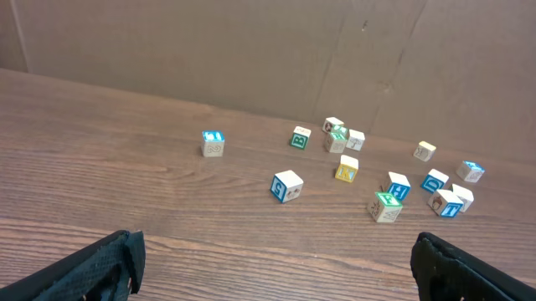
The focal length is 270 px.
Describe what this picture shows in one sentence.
Small cubes with white, blue, green and yellow faces are scattered on a brown wood-grain surface in front of a plain brownish backdrop, with dark gripper fingers at the bottom corners.
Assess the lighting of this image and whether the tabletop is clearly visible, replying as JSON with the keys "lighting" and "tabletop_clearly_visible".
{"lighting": "soft and fairly even", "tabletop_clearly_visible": true}
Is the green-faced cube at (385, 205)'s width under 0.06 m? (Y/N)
Y
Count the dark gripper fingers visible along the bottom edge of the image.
There are two dark gripper fingers.
